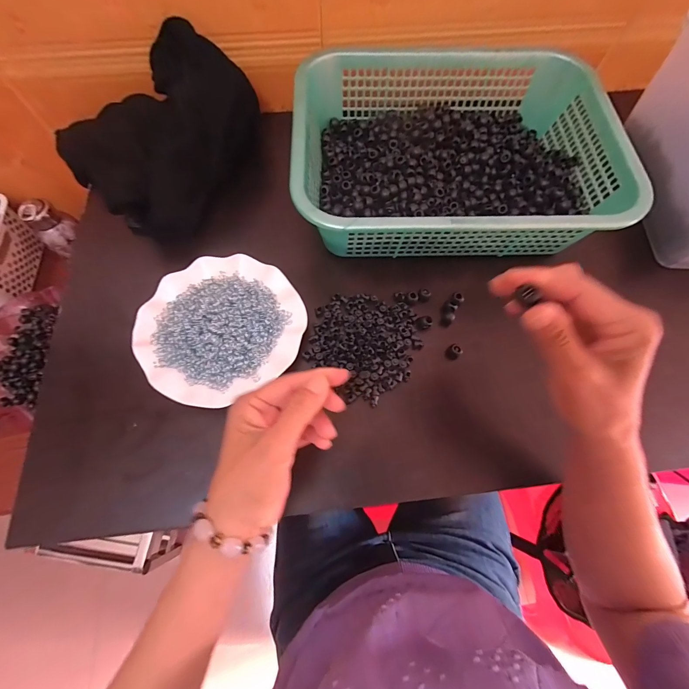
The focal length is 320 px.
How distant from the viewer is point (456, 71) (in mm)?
447

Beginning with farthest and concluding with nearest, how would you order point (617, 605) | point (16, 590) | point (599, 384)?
point (16, 590), point (617, 605), point (599, 384)

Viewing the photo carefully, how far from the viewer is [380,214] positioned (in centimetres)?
42.8

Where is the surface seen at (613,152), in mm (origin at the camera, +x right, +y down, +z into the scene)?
(315, -226, 385)

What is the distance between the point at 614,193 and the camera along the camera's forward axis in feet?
1.252

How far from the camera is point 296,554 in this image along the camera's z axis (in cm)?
46.2

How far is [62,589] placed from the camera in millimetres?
1059

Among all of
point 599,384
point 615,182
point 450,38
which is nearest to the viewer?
point 599,384

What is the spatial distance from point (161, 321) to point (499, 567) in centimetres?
54.9

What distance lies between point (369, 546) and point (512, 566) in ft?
0.707

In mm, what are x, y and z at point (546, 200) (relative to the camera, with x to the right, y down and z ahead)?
(262, -188, 426)

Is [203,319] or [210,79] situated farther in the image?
[210,79]

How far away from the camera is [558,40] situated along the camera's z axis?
1.756 feet

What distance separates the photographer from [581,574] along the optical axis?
32.2 cm

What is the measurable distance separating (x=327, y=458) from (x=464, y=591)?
0.192m

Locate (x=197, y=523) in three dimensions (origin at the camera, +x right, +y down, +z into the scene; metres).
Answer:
(-0.097, 0.118, 0.209)

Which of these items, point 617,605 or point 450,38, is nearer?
point 617,605

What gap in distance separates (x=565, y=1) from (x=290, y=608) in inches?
35.20

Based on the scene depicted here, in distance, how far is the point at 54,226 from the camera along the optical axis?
0.574 m

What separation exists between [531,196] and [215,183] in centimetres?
43.5

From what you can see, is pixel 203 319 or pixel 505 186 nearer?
pixel 203 319

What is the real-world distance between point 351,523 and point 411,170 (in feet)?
1.698

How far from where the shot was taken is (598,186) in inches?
15.80
